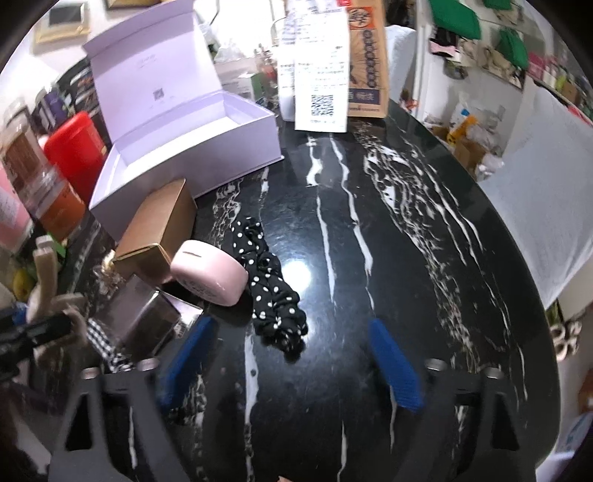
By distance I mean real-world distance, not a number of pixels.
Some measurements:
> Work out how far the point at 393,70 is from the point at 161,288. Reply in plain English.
Between the point at 393,70 and the point at 161,288, the distance is 647 millimetres.
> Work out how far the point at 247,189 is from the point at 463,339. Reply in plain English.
Between the point at 247,189 and the point at 463,339, the distance is 236 millimetres.
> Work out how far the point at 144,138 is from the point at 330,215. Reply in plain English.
Between the point at 144,138 and the point at 330,215, the distance is 361 millimetres.
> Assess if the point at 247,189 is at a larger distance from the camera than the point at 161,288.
Yes.
